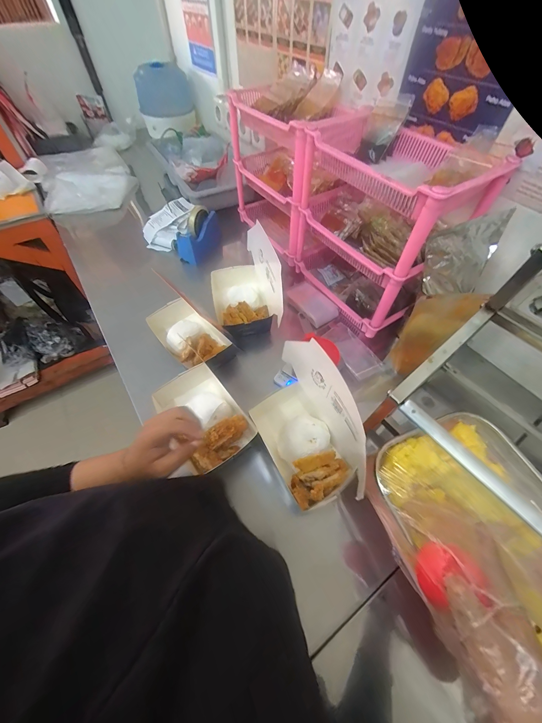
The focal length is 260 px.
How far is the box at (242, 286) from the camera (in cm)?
62.3
